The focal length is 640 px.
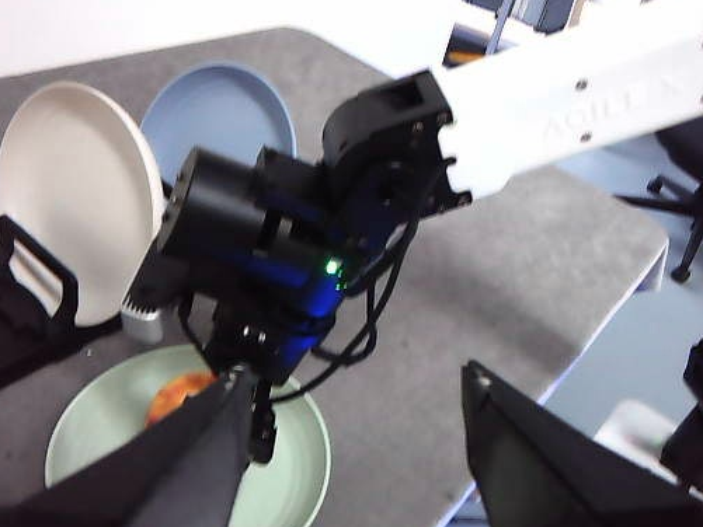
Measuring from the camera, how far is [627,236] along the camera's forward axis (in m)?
0.882

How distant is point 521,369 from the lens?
0.641 meters

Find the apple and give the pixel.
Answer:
(178, 398)

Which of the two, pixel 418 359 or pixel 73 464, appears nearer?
pixel 73 464

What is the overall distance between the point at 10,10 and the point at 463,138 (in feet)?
2.508

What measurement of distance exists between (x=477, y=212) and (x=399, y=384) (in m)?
0.333

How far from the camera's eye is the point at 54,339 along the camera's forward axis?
1.729 ft

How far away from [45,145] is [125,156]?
9.6 centimetres

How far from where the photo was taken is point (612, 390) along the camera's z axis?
1.793 meters

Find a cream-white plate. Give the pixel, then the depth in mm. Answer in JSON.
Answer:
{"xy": [73, 192], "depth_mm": 565}

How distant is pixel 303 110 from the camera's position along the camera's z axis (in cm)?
96.0

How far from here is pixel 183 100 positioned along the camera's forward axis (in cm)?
65.5

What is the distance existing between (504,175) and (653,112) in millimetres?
79

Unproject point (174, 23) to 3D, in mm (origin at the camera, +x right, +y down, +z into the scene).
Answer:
(-283, -386, 1024)

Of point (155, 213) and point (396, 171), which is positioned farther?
point (155, 213)

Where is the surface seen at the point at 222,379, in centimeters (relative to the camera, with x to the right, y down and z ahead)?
(-2.4, 2.2, 12.0)

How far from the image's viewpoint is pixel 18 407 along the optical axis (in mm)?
502

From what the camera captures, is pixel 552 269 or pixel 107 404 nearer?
pixel 107 404

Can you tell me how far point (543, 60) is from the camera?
0.999 ft
